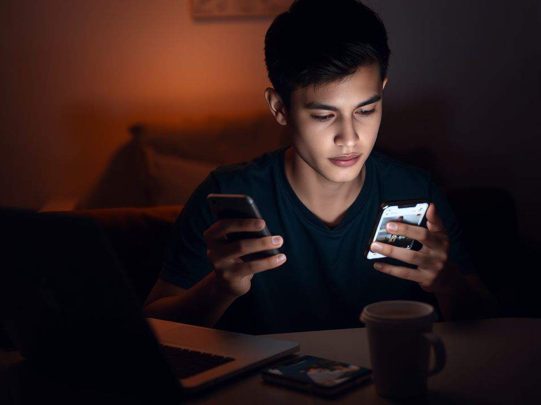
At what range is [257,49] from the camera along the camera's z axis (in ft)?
8.05

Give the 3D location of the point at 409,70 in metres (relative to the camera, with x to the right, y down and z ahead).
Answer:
(0.61, -0.58, 2.46)

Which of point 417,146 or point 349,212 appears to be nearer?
point 349,212

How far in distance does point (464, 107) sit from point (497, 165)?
306 millimetres

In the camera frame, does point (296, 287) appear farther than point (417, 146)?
No

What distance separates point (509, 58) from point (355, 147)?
153 cm

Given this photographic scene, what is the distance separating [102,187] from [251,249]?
5.35ft

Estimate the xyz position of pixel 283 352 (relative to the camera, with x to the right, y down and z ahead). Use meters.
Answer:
(0.02, 0.24, 0.90)

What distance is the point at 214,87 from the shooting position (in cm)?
248

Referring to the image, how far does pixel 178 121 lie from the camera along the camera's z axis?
2.26 meters

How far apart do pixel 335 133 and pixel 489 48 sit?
1498mm

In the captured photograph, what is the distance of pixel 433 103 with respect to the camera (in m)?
2.48

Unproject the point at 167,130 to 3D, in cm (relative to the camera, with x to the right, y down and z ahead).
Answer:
(-40, -28, 225)

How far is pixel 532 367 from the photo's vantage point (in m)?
0.82

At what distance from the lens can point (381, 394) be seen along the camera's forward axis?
752 millimetres

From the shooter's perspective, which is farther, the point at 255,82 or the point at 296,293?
the point at 255,82

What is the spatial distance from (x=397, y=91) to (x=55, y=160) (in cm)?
152

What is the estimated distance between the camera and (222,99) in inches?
97.7

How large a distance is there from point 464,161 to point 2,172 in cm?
204

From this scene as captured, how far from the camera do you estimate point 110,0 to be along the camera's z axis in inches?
96.3

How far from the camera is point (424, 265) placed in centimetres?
111
